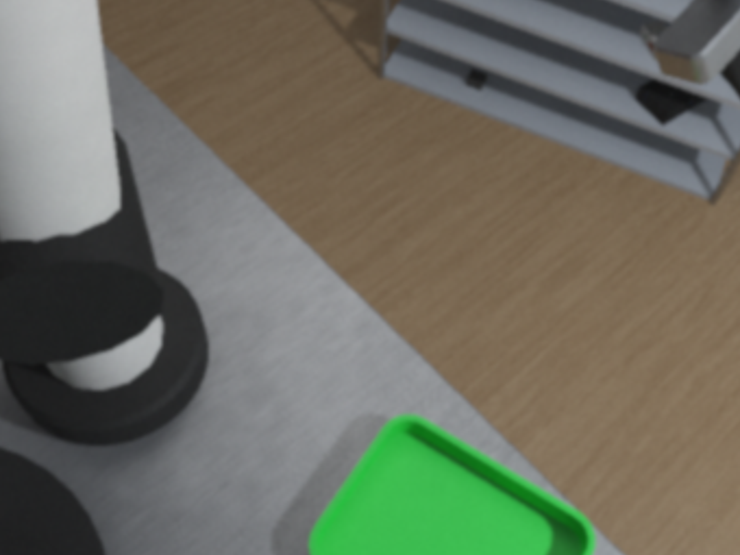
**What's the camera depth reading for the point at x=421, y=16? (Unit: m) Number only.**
1.812

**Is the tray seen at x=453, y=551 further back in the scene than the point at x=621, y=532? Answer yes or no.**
No

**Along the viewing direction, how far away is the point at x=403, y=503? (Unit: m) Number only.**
0.591

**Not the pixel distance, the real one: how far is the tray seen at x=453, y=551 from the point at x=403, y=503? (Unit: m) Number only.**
0.046

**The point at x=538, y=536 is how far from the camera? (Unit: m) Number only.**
0.580

